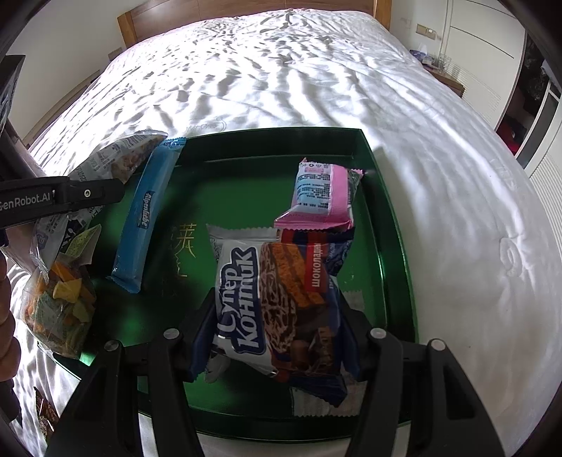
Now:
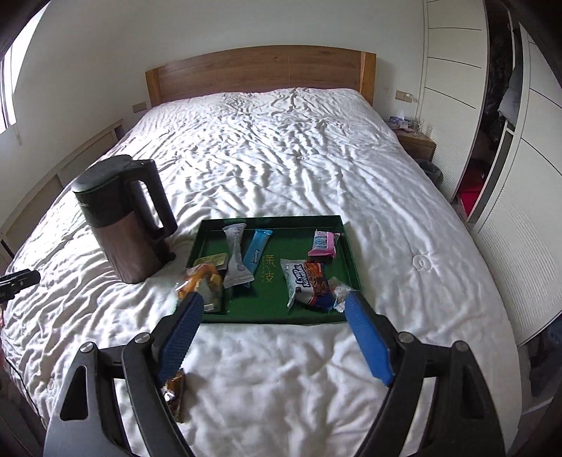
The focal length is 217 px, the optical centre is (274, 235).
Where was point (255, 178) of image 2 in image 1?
[208, 86]
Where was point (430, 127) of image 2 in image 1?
[457, 68]
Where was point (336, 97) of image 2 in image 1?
[344, 17]
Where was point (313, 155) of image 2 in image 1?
[310, 58]
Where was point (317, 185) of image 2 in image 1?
[313, 88]
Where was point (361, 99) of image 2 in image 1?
[376, 22]
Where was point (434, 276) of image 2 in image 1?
[529, 288]
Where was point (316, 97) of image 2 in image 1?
[318, 15]
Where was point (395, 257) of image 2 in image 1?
[478, 241]
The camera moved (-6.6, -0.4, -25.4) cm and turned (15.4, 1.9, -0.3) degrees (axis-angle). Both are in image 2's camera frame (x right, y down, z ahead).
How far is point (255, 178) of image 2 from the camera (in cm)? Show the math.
Match in image 1: (208, 86)
Lens distortion: too large to triangulate
Estimated depth ≈ 59.3 cm
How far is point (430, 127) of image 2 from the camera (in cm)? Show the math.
Match in image 1: (457, 68)
Lens distortion: too large to triangulate
Estimated depth ≈ 124.5 cm
